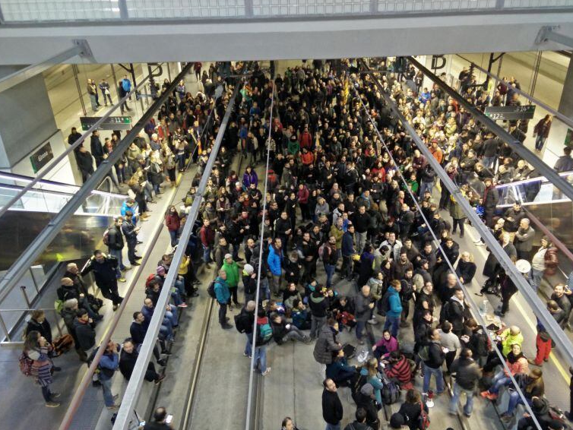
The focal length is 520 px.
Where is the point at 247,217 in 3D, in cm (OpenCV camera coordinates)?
(-89, 6, 1192)

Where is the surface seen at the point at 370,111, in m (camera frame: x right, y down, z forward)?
(3.08, -3.80, 19.18)

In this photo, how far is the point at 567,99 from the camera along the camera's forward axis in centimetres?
1105

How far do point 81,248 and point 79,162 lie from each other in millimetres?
3599

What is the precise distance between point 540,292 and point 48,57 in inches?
392

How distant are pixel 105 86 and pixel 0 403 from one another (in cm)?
1607

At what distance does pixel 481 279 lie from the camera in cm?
1163

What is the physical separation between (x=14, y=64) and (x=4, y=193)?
3.26m

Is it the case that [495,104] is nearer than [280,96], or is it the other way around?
[495,104]

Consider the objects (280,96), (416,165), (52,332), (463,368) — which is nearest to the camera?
(463,368)

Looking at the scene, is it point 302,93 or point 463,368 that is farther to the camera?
point 302,93

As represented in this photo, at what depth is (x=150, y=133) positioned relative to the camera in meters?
17.4

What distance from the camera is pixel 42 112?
35.4ft

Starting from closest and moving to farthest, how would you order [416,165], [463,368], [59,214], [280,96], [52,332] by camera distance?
[59,214] < [463,368] < [52,332] < [416,165] < [280,96]

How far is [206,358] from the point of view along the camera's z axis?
9912 millimetres

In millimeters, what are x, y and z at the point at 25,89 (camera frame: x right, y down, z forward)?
(-5094, -2455, 10204)

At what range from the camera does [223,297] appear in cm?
1016

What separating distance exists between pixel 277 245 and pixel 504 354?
4544 millimetres

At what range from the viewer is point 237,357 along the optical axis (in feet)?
32.7

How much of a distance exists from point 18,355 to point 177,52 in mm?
6481

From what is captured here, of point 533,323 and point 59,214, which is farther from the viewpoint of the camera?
point 533,323

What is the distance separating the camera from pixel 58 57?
5.82 metres

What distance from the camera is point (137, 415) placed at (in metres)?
7.82
